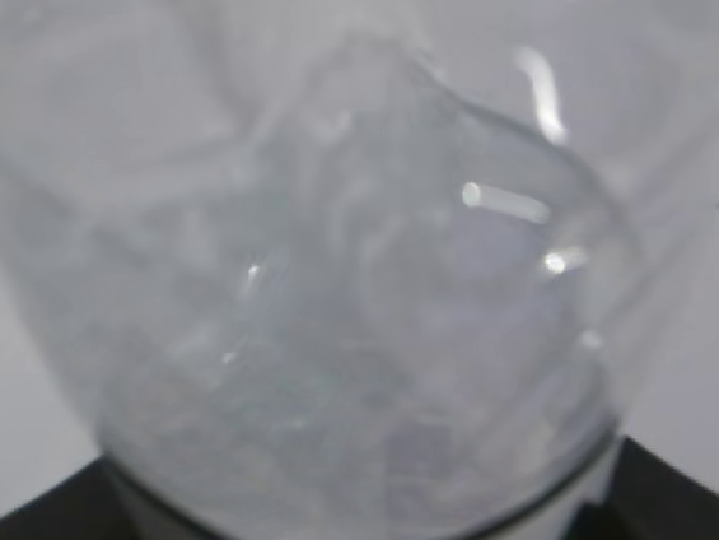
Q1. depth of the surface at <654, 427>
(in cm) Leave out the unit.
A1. 36.7

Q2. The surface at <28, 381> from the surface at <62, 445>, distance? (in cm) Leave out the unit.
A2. 4.7

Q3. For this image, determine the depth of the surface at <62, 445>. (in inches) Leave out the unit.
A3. 16.4

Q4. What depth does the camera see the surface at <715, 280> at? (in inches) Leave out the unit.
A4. 14.8

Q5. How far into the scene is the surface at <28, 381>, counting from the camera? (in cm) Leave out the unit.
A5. 41.6

